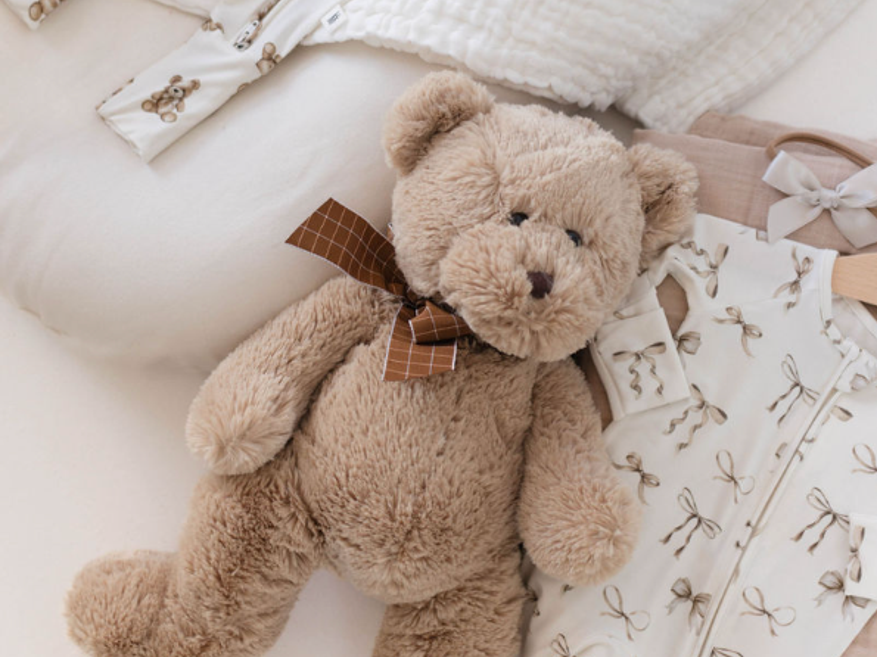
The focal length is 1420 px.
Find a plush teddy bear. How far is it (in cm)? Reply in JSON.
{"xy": [414, 452], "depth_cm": 64.3}
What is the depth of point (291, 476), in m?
0.66
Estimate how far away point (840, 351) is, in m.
0.72
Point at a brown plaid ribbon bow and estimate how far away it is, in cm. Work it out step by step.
Pixel: (379, 270)
Edges: (317, 208), (450, 373)
Apparent span = √((450 - 317)² + (373 - 208)²) = 212 px
True span ≈ 9.8 cm
Distance = focal length × true span / apparent span = 1420 × 9.8 / 212 = 65.6 cm
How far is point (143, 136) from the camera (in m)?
0.71
